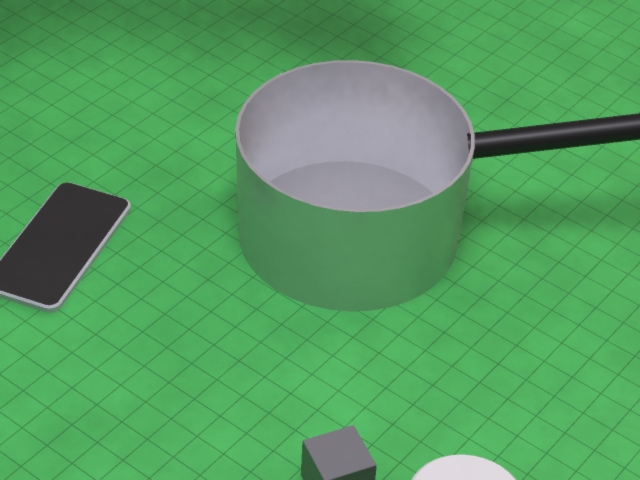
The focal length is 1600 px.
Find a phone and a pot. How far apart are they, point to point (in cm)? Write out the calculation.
Phone: at (59, 246), depth ~ 137.6 cm
Pot: at (368, 163), depth ~ 148.0 cm
Offset in the image plane ~ 27.9 cm
Depth offset = 148.0 - 137.6 = 10.4 cm
Straight-line distance = sqrt(offset in the image plane**2 + depth offset**2) = sqrt(27.9**2 + 10.4**2) = 29.8 cm
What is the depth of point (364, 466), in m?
1.17
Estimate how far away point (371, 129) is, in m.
1.45
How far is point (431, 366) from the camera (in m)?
1.30
